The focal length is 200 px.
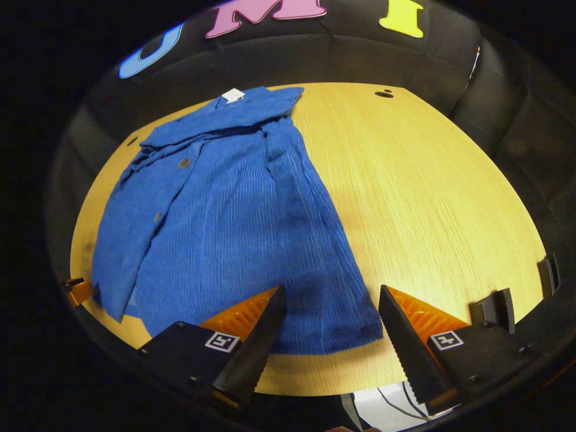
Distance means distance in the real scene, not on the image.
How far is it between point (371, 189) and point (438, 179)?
10.8cm

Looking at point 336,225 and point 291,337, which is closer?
point 291,337

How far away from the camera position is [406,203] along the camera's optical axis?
0.182 m

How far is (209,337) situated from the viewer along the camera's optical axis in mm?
70

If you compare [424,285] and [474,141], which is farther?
[474,141]

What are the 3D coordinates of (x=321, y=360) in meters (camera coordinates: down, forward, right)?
(0.131, 0.111, 0.019)

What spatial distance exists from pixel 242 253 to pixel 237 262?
0.010 m

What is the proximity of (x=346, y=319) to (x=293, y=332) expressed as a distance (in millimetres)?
43

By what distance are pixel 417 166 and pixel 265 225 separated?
219 millimetres

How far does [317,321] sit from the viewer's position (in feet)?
0.414

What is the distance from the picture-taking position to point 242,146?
0.265 m

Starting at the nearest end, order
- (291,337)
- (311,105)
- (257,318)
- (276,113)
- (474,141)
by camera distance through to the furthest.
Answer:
(257,318), (291,337), (276,113), (311,105), (474,141)

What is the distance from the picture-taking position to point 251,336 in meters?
0.080

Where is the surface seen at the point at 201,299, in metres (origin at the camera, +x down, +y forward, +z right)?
(0.082, 0.146, -0.082)

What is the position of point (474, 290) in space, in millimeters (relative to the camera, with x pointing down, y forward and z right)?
(87, 109, 181)

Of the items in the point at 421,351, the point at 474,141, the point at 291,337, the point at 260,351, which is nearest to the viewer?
the point at 421,351

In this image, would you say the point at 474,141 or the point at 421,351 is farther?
the point at 474,141

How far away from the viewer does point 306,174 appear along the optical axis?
211 millimetres

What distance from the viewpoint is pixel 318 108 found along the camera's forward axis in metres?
0.351

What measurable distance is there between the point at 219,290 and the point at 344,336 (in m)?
0.112

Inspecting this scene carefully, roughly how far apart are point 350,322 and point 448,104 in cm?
94.7

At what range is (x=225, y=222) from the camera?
0.190m

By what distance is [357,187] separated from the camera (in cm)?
20.4
